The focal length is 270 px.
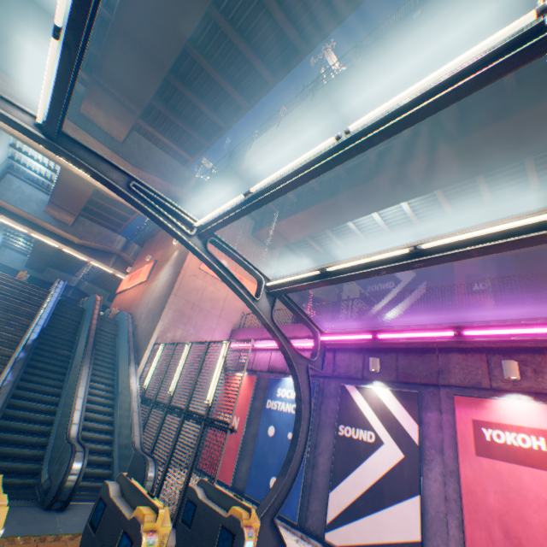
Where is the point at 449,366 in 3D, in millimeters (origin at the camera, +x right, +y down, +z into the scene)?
(5092, 2675, 7891)

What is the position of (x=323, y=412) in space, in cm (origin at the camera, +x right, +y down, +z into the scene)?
(182, 505, 995)

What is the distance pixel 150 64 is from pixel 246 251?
10893 mm

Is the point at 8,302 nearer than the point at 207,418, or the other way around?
the point at 207,418

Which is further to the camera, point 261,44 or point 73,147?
point 261,44

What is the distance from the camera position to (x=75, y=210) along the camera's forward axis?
21906 mm

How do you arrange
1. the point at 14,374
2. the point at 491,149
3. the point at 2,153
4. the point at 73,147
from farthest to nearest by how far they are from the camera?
the point at 2,153, the point at 491,149, the point at 14,374, the point at 73,147

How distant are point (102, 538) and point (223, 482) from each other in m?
8.53

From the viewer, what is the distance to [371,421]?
853 centimetres

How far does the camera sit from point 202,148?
16.0 metres

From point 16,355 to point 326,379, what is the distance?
34.8ft

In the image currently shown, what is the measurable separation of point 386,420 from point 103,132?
17.7 m

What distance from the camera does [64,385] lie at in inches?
412

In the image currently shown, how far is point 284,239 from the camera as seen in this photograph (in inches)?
749

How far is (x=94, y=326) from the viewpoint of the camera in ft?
43.1

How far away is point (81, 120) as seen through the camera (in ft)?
43.9

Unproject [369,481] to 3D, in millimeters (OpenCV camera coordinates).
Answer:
(2744, 5939, 7805)

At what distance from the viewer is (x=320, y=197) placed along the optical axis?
1555 centimetres

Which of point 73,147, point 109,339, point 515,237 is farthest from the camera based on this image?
point 109,339

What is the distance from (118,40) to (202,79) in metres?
3.44

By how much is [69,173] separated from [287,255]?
15994 millimetres

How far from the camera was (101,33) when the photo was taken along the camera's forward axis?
11.7 m

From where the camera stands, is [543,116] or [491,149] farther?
[491,149]
